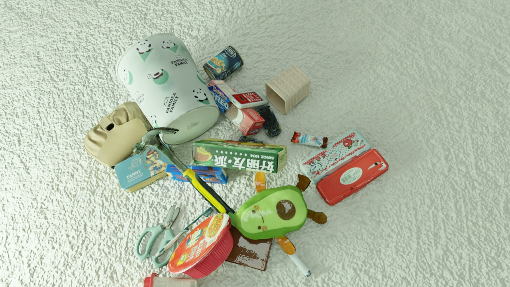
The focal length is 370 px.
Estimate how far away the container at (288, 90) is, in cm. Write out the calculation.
Edges: (271, 103), (304, 73)
Real size ≈ 13.3 cm
Apparent size = √((304 - 271)² + (103 - 73)²) = 45 px
Depth = focal length · real size / apparent size = 370 · 13.3 / 45 = 109.4 cm
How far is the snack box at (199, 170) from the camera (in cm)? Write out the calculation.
Edges: (166, 172), (227, 175)
Real size ≈ 17.2 cm
Apparent size = √((227 - 166)² + (175 - 172)²) = 61 px
Depth = focal length · real size / apparent size = 370 · 17.2 / 61 = 104.3 cm
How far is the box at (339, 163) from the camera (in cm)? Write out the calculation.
Edges: (318, 192), (377, 150)
Real size ≈ 20.0 cm
Apparent size = √((377 - 318)² + (192 - 150)²) = 72 px
Depth = focal length · real size / apparent size = 370 · 20.0 / 72 = 102.8 cm
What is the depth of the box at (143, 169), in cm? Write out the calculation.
Edges: (119, 185), (167, 158)
Real size ≈ 16.0 cm
Apparent size = √((167 - 119)² + (185 - 158)²) = 55 px
Depth = focal length · real size / apparent size = 370 · 16.0 / 55 = 107.6 cm
